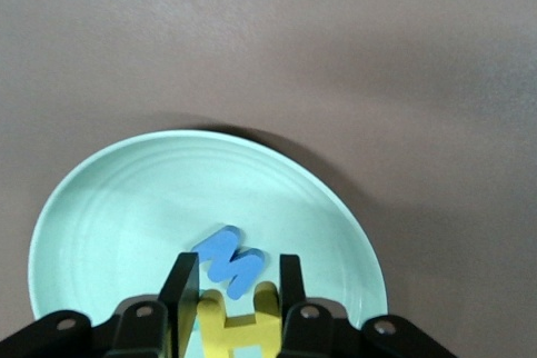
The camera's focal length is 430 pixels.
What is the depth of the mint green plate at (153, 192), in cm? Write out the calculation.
True span ≈ 17.6 cm
Opposite edges: (36, 226), (362, 229)
Apparent span = sqrt((362 - 36)^2 + (229 - 226)^2) = 326 px
Depth = focal length * true span / apparent span = 430 * 17.6 / 326 = 23.2 cm
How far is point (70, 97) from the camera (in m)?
0.25
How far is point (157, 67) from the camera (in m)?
0.23
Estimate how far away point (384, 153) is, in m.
0.23
